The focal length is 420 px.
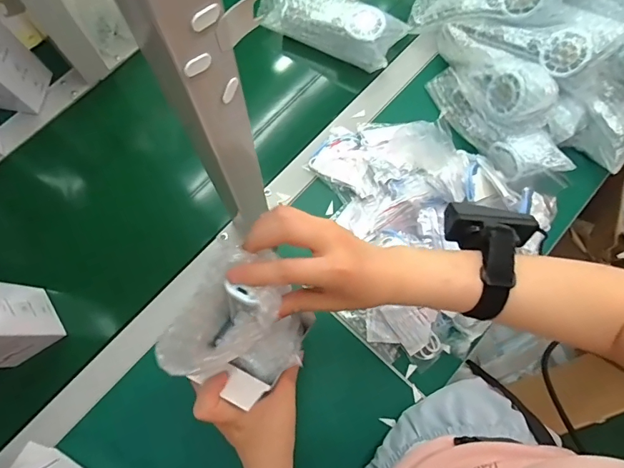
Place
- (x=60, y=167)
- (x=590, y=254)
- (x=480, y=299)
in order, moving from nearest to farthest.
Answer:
(x=480, y=299) < (x=60, y=167) < (x=590, y=254)

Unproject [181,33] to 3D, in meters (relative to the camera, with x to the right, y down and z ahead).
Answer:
(-0.063, -0.097, 0.199)

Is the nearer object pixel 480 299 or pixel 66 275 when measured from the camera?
pixel 480 299

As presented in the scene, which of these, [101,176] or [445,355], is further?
[101,176]

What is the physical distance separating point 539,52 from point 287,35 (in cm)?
34.6

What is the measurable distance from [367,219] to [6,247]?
0.565m

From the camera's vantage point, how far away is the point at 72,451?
0.501 metres

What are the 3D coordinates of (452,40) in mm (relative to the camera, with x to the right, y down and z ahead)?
(192, -264, 575)

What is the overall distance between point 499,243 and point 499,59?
323 millimetres

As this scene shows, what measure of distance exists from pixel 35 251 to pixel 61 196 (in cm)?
9.9

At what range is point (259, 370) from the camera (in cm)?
36.2

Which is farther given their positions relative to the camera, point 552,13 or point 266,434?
point 552,13

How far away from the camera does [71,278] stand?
70.0cm

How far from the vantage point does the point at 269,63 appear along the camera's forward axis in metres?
1.000

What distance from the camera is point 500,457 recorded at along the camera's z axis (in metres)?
0.328

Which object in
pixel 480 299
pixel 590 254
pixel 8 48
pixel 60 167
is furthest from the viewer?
pixel 590 254

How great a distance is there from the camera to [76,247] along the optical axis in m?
0.701

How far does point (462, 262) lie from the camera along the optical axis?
34.4cm

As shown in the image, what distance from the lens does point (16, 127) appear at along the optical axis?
593 millimetres

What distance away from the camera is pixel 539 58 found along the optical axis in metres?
0.546

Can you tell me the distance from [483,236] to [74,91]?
59.4cm

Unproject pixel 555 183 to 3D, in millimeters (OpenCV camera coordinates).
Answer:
(322, -67, 571)

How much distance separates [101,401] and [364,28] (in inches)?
23.77
